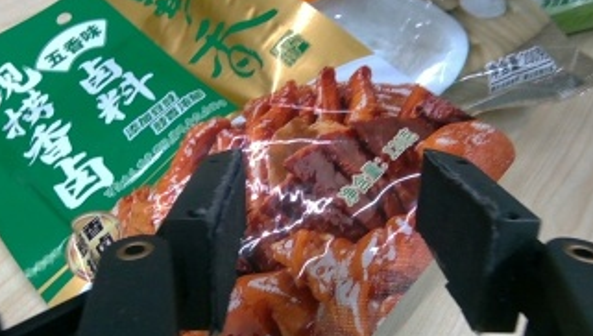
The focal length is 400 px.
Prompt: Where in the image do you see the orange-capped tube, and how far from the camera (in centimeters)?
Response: I can't see the orange-capped tube here.

Prompt: Find the red snack pouch and give the pixel.
Response: (340, 202)

Prompt: What's the camera depth reading for the surface at (316, 187) in centimeters?
Response: Maybe 14.6 centimeters.

Prompt: How much distance separates the camera from the surface at (278, 72) in centimeters?
Response: 17.4 centimeters from the camera.

